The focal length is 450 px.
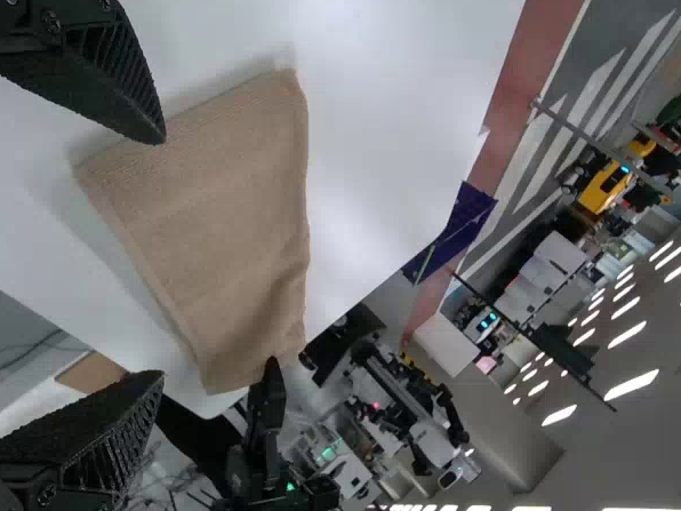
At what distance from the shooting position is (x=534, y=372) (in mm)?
9098

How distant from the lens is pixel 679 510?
3434 millimetres

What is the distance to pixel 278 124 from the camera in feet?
1.177

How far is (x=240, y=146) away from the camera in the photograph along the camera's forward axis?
0.349 metres

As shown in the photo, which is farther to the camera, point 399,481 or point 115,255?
point 399,481

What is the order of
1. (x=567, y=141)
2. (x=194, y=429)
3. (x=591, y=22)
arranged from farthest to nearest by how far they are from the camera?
(x=567, y=141)
(x=591, y=22)
(x=194, y=429)

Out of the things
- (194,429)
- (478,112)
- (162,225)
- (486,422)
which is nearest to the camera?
(162,225)

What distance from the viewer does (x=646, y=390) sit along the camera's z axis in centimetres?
535.7

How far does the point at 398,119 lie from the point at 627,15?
4103 mm

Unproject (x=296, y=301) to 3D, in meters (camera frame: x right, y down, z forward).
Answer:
(-0.056, 0.059, 0.577)

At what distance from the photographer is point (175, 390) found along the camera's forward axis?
0.603 metres

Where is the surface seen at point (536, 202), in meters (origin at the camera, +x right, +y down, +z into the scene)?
(2.754, -0.741, 6.269)

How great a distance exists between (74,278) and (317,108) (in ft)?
0.801

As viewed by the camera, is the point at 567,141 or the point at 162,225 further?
the point at 567,141

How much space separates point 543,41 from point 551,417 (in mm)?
6136

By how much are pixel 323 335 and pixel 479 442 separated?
12.797ft

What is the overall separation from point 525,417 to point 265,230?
7.118 m

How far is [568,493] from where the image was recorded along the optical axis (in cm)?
498.8

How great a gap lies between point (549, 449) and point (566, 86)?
497.6 centimetres

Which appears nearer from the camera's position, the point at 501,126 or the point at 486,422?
the point at 501,126

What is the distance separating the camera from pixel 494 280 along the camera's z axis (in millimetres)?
8511

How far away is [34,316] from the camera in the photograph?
1.447m

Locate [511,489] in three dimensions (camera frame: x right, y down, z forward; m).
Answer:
(2.312, 3.174, 6.001)
